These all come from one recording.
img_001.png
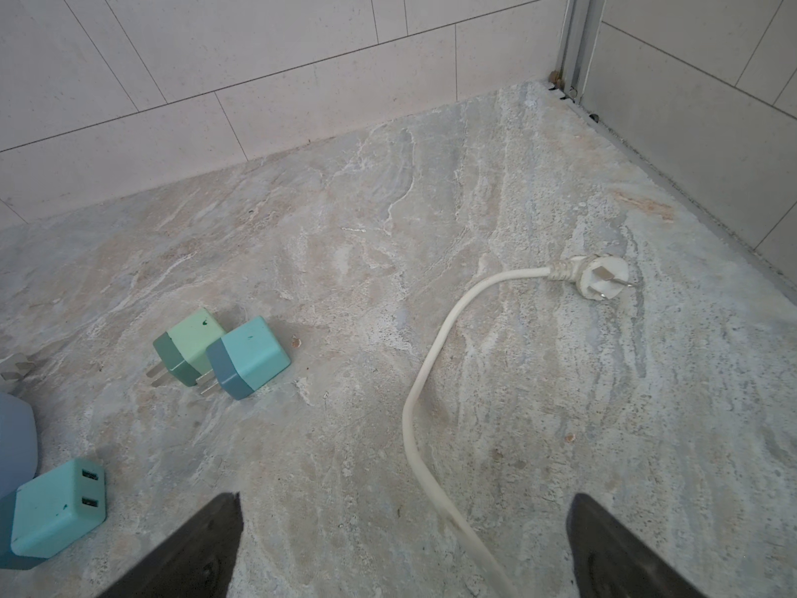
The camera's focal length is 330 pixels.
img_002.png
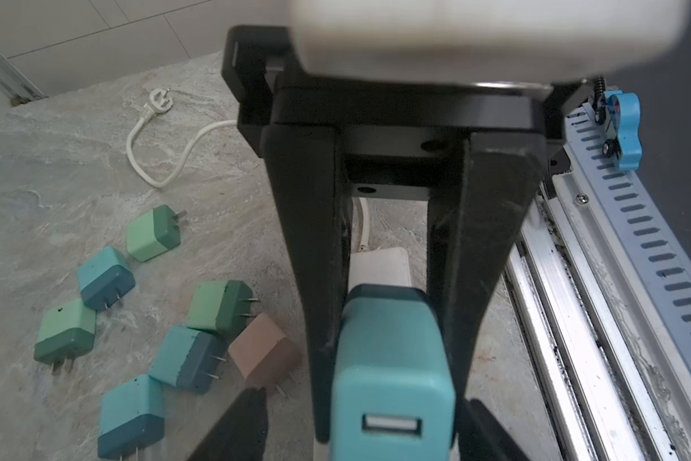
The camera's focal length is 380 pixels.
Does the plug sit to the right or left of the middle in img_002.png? Left
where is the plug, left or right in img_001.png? Left
